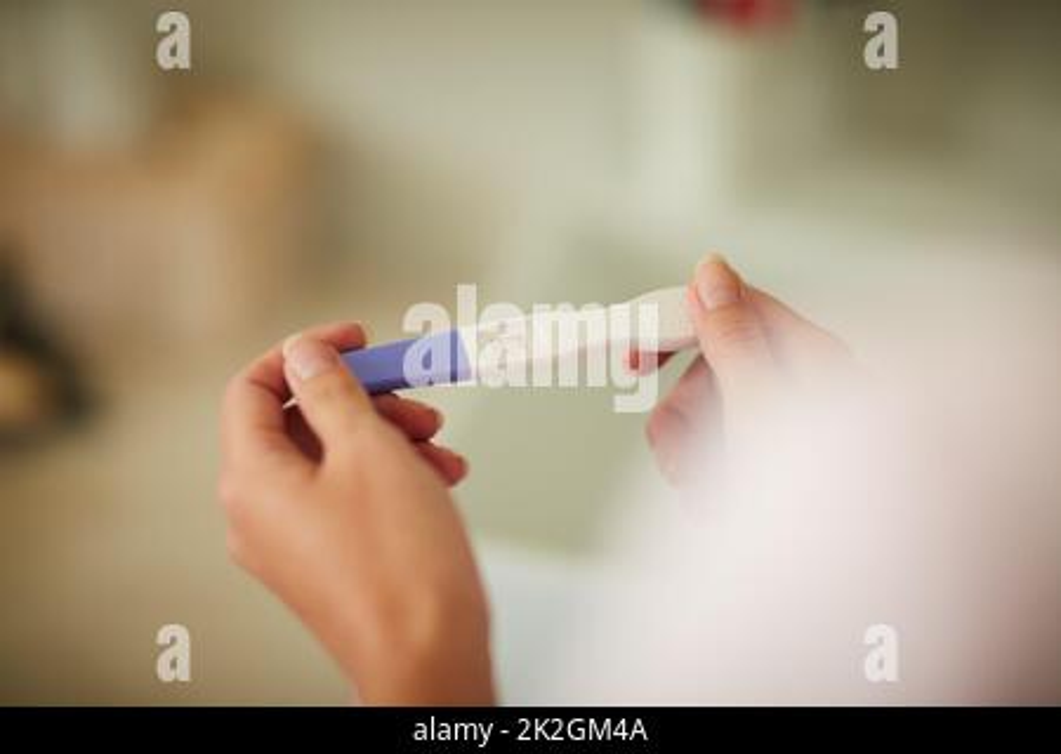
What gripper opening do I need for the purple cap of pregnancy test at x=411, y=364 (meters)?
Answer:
Roughly 0.015m.
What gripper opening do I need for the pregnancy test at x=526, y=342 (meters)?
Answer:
Roughly 0.016m.
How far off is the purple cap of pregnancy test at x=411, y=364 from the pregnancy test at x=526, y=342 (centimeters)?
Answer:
Roughly 4.0cm.
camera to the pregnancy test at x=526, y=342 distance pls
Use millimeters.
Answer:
Roughly 600mm.
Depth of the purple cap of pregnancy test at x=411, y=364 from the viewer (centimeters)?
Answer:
Roughly 60.2cm.
